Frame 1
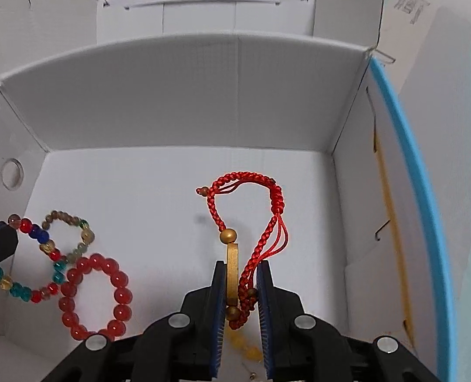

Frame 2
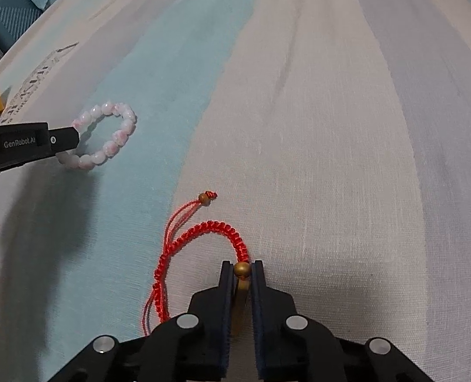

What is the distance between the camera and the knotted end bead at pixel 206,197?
Approx. 15.7 centimeters.
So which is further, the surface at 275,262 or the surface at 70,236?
The surface at 70,236.
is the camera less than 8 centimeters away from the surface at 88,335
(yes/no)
No.
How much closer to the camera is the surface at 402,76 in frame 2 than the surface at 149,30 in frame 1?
15.8 centimeters.
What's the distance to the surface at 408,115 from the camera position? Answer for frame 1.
Approx. 30.0 centimeters.
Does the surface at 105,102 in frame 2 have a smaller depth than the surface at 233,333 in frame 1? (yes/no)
No.
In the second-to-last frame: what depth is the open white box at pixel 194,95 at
Approx. 20.5 centimeters.
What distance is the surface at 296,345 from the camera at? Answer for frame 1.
Approx. 6.7 centimeters.
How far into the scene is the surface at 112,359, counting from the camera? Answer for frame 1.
Approx. 5.9 centimeters.
